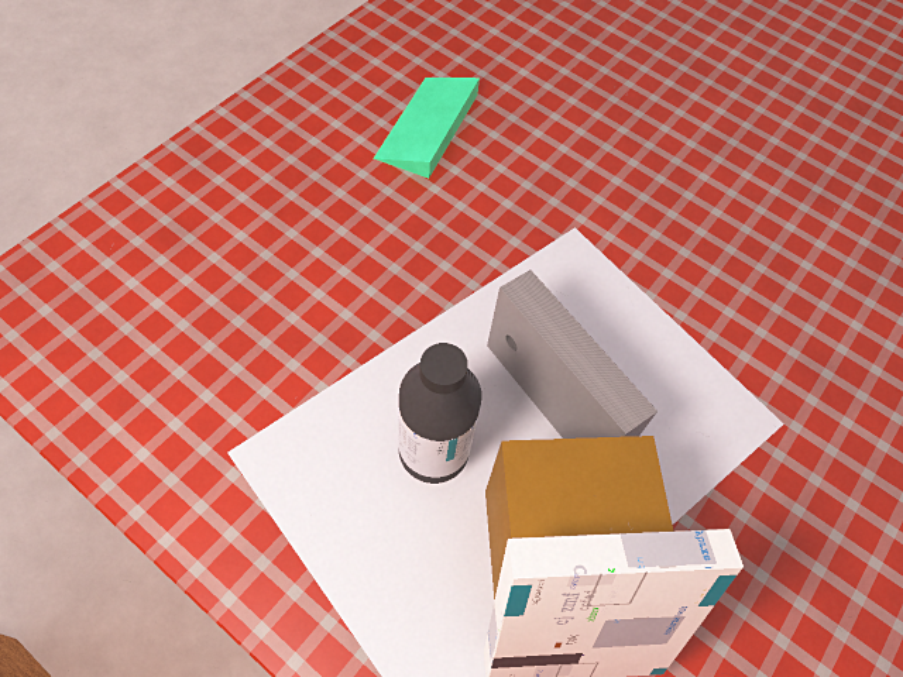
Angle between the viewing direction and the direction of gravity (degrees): 30
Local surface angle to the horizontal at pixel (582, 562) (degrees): 13
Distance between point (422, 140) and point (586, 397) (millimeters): 339
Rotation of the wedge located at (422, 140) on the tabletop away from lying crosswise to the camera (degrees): 67
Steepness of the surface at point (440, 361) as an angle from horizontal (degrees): 0
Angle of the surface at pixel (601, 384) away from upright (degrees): 90
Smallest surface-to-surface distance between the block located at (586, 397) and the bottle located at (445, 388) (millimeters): 64
